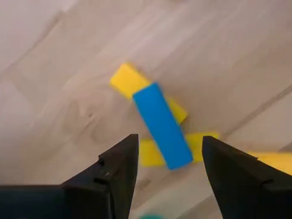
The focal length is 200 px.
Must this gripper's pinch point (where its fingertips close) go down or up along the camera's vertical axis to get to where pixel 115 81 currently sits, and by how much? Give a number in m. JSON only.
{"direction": "up", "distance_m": 0.047}

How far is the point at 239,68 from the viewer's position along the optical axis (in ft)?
0.591

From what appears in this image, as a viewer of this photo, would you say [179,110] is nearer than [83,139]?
Yes

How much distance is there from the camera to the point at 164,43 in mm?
184

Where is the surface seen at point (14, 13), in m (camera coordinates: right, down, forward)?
(-0.129, -0.095, 0.196)

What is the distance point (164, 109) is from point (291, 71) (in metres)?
0.121

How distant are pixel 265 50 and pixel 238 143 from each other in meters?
0.091

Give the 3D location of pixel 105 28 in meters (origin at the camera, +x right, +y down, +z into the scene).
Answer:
(-0.038, -0.077, 0.188)

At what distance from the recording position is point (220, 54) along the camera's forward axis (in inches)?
7.08

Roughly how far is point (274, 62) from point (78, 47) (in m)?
0.186

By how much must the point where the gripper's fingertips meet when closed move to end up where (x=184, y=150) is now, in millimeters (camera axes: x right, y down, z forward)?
(22, 18, 72)

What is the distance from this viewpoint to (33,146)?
222 mm

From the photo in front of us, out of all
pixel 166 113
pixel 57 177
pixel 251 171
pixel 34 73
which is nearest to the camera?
pixel 251 171

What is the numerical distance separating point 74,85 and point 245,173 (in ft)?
0.592

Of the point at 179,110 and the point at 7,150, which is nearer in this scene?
the point at 179,110

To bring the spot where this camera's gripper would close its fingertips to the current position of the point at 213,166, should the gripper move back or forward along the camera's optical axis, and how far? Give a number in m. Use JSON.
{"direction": "back", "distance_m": 0.021}

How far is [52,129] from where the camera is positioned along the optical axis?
0.215 meters

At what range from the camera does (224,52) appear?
0.179m

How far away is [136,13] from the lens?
0.182 metres

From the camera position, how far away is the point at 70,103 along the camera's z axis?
0.679 feet

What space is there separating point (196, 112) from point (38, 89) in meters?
0.165

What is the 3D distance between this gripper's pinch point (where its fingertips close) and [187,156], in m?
0.080

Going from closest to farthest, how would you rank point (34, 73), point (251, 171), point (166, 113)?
point (251, 171) → point (166, 113) → point (34, 73)

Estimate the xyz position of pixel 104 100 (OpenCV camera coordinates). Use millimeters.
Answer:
(-41, -10, 201)

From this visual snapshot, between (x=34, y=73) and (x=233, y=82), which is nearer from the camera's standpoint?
(x=233, y=82)

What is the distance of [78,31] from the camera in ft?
0.629
